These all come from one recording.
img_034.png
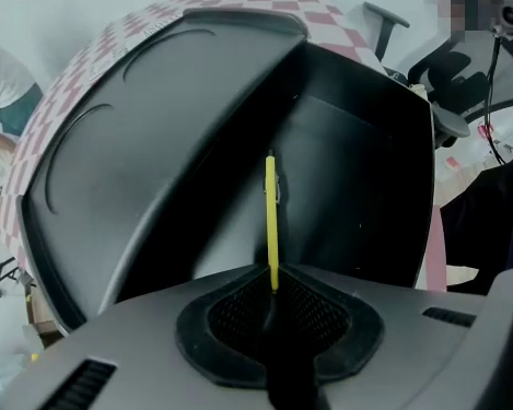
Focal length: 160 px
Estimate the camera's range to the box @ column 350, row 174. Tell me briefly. 0.124 m from the camera.
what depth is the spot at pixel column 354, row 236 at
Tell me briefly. It's about 0.115 m away.
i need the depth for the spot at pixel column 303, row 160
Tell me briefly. The camera is 0.130 m from the spot at pixel column 303, row 160.
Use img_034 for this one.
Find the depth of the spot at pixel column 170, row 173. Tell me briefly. Depth: 0.071 m.
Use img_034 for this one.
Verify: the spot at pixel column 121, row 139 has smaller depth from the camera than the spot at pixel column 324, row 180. Yes.
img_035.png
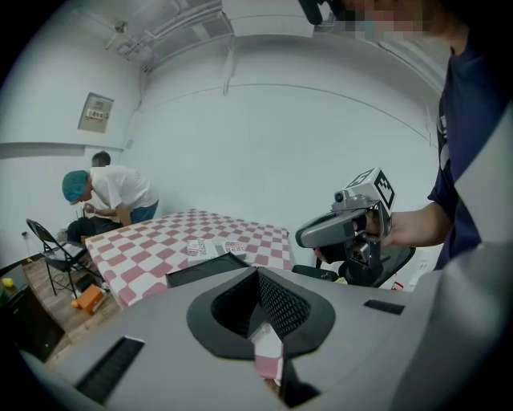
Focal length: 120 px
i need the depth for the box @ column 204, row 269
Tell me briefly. The depth is 0.342 m.
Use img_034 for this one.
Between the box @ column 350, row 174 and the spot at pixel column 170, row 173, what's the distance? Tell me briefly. Looks like 0.131 m.
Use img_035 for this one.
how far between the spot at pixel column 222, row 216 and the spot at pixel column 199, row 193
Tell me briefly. Approximately 0.352 m.
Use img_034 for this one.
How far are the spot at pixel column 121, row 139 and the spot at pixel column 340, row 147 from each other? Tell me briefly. My estimate is 0.163 m.
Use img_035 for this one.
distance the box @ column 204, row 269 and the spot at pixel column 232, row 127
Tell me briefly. About 1.160 m apart.
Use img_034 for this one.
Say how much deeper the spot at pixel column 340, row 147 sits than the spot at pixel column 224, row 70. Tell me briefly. Roughly 0.047 m.
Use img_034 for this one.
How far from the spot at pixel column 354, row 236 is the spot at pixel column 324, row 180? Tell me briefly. Roughly 0.051 m.
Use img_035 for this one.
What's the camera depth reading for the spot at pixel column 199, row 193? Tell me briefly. Roughly 1.200 m.
